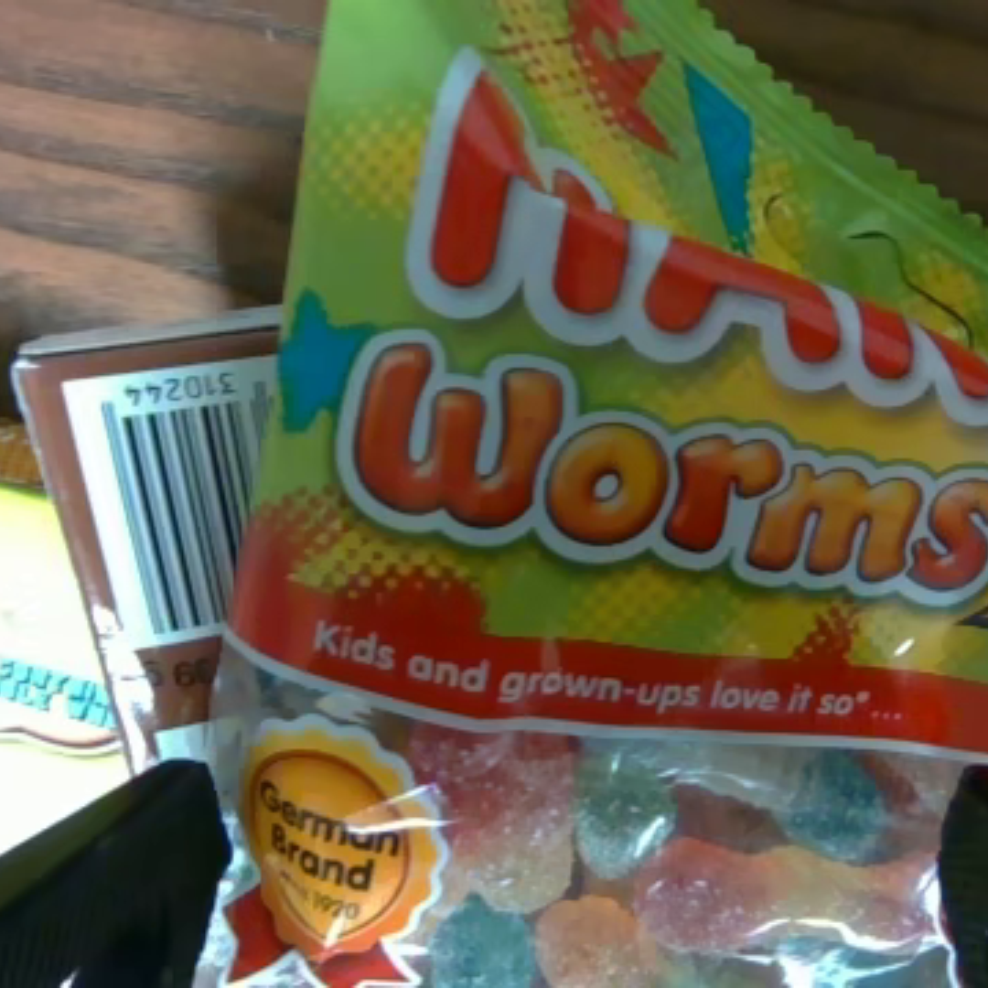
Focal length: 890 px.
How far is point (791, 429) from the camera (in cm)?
8.7
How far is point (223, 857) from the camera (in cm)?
9.8
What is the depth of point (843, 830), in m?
0.098
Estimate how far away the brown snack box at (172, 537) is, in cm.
10.0
